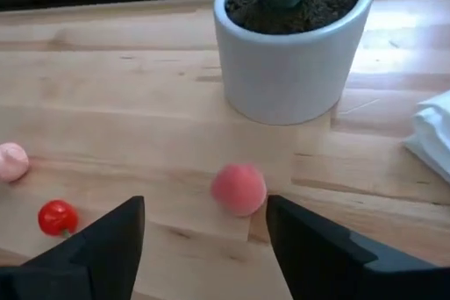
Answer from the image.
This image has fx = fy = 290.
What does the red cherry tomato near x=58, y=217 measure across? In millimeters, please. 26 millimetres
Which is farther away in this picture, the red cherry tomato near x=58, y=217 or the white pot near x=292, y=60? The red cherry tomato
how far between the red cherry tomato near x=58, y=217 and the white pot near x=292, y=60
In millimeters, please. 179 millimetres
